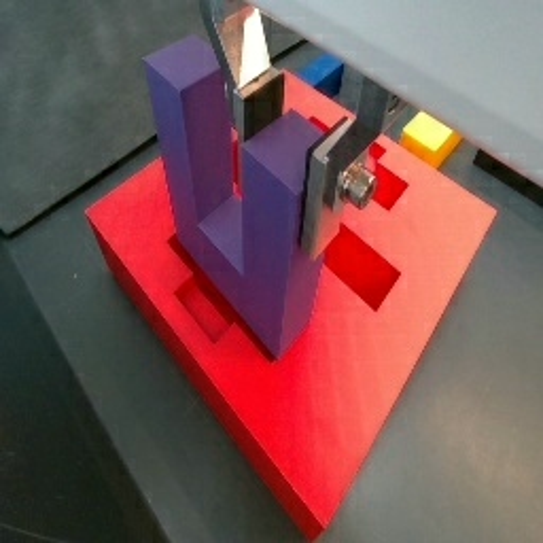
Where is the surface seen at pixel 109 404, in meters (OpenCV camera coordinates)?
(-0.112, 0.070, 0.238)

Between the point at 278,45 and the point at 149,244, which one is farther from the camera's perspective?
the point at 278,45

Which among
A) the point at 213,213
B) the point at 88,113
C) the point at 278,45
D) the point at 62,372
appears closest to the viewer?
the point at 213,213

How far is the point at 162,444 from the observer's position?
225 mm

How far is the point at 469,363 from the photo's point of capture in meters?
0.259

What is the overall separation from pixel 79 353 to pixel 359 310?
0.692ft

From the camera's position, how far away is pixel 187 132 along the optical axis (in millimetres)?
163

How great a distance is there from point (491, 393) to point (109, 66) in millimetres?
418

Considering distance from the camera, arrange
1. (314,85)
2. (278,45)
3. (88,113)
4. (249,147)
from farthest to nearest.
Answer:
(278,45) > (314,85) > (88,113) > (249,147)

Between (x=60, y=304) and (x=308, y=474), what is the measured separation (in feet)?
0.749

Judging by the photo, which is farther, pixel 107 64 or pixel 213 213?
pixel 107 64

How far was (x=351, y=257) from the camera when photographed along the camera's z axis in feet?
0.862

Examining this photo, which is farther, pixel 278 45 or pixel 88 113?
pixel 278 45

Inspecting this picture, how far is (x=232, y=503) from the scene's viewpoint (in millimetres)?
209

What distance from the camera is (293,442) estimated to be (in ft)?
0.580

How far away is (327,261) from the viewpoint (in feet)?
0.951

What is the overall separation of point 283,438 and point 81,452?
115 millimetres

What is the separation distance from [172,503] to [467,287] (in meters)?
0.272

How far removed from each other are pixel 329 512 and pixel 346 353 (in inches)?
2.67

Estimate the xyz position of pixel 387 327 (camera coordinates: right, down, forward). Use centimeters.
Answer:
(7.8, 2.6, 21.1)

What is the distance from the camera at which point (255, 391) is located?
189 mm

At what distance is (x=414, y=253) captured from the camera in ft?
0.787

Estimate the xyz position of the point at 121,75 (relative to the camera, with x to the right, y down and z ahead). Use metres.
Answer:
(-0.153, -0.160, 0.353)
